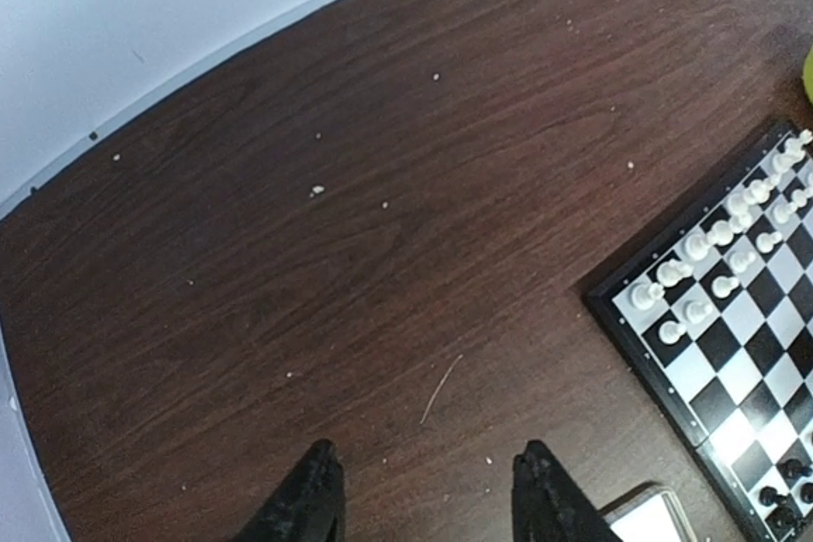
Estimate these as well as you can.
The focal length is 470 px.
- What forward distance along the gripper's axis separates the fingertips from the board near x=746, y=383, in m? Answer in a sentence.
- The fingertips would draw level with the board near x=746, y=383 after a forward move of 0.146m.
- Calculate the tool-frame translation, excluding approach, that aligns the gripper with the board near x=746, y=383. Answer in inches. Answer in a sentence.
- To line the gripper up with the board near x=746, y=383 in its own frame, it should move 9.3in right and 5.6in down.
